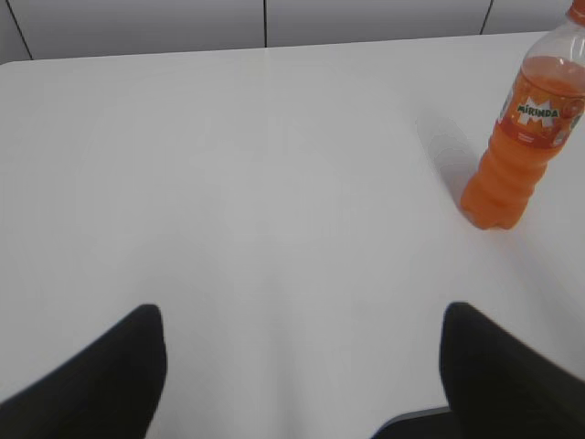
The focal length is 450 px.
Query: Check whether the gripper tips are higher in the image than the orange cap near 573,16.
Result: no
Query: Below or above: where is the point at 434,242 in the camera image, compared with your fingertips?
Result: above
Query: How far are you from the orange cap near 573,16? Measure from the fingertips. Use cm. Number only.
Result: 29.0
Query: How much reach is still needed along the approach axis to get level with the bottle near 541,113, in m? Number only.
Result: 0.229
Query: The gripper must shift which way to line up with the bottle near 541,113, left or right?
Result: right
